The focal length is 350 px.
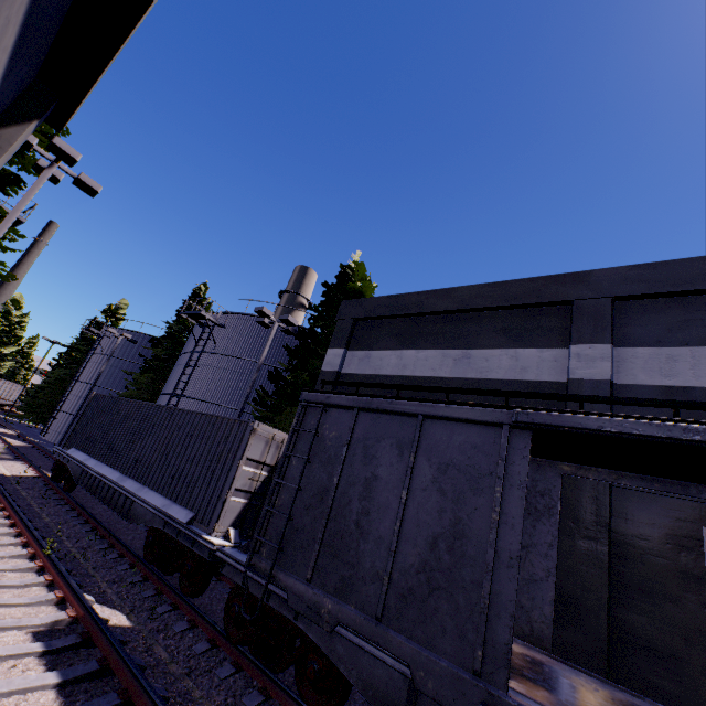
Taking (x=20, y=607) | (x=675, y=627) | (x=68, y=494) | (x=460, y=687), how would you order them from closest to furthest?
(x=460, y=687) → (x=20, y=607) → (x=675, y=627) → (x=68, y=494)

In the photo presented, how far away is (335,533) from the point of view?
18.9 feet

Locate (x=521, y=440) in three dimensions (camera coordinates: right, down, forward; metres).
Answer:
(2.30, 1.20, 4.82)

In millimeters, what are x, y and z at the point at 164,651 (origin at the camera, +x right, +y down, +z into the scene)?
(-3257, 5168, 6113)

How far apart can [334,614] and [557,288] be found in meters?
10.3

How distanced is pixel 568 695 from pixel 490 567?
1844 millimetres

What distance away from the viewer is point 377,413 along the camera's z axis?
20.8ft

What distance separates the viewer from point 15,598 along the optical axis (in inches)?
236

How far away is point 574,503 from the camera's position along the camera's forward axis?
320 inches

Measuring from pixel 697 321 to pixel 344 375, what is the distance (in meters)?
10.6

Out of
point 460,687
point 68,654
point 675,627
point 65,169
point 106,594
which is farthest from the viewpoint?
point 65,169

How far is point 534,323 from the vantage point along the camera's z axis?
10.8 metres

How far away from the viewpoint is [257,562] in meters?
6.32

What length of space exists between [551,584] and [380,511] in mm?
3530

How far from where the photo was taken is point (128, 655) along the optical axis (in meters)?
4.95

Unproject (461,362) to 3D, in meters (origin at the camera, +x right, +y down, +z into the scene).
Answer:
(3.58, 0.31, 11.64)

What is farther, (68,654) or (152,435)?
(152,435)

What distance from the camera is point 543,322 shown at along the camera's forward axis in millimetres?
10703

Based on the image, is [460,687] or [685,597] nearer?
[460,687]

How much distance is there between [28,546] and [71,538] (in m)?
1.79

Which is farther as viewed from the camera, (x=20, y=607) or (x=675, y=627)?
(x=675, y=627)

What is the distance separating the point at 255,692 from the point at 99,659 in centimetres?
231

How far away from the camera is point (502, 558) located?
4340 mm
